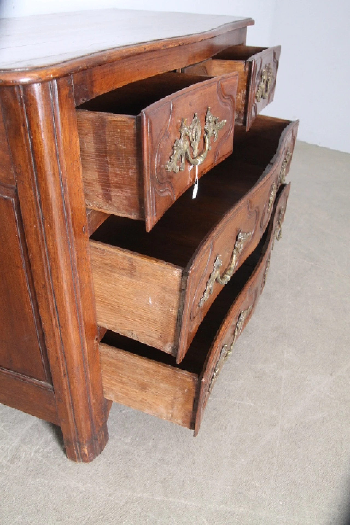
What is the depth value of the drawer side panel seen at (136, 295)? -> Roughly 4.6 feet from the viewpoint.
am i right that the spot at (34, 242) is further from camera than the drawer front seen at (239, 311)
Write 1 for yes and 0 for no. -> 0
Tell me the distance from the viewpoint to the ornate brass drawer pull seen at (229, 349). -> Approximately 5.6 feet.
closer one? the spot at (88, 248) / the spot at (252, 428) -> The spot at (88, 248) is closer.
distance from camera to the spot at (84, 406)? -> 5.1 feet or so.
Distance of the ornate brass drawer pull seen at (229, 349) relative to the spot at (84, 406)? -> I'd say 1.3 feet.
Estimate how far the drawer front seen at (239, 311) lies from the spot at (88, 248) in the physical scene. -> That's roughly 1.7 feet.
